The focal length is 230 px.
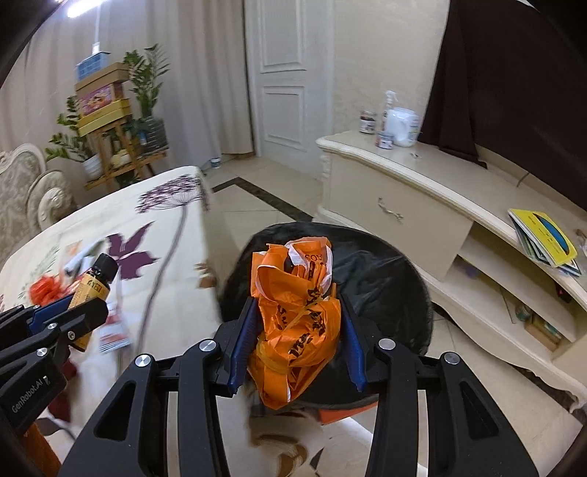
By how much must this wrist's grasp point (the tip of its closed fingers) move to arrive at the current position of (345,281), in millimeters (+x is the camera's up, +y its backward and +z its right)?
(-16, -207, 73)

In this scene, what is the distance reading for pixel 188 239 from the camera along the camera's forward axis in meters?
0.234

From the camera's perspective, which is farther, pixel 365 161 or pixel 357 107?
pixel 357 107

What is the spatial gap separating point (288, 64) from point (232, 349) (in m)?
1.802

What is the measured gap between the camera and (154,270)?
196 millimetres

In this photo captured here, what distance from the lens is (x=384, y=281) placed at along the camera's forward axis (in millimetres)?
315

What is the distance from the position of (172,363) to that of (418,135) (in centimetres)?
116.2

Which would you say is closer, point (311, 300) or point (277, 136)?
point (311, 300)

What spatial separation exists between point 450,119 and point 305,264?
106.7 cm

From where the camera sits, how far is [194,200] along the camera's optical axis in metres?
0.297

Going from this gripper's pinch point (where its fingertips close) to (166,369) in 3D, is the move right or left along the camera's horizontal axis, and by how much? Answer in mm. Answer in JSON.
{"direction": "left", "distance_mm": 51}

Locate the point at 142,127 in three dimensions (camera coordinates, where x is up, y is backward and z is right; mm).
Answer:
(631, -855, -812)

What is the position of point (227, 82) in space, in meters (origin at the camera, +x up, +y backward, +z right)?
(1.436, -1.515, -0.602)

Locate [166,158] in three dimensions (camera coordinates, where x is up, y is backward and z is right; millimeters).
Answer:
(695, -1468, -1021)

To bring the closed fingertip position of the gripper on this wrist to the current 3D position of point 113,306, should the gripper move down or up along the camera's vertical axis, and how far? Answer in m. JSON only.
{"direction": "down", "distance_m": 0.024}

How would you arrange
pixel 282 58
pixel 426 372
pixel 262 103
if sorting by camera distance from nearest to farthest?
pixel 426 372 → pixel 282 58 → pixel 262 103

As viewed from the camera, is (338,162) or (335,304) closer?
(335,304)

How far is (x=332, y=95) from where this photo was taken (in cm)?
120.7

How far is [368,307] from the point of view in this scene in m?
0.319

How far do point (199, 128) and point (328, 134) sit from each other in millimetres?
1122

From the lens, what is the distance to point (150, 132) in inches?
36.01

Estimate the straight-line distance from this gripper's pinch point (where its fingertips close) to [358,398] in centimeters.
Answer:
14.0

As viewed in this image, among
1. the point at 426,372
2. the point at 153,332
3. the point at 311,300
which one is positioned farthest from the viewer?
the point at 153,332

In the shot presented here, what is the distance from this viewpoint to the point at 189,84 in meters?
1.331

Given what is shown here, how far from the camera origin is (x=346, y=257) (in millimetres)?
348

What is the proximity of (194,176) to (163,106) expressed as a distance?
160.4cm

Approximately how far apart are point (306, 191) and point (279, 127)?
660 millimetres
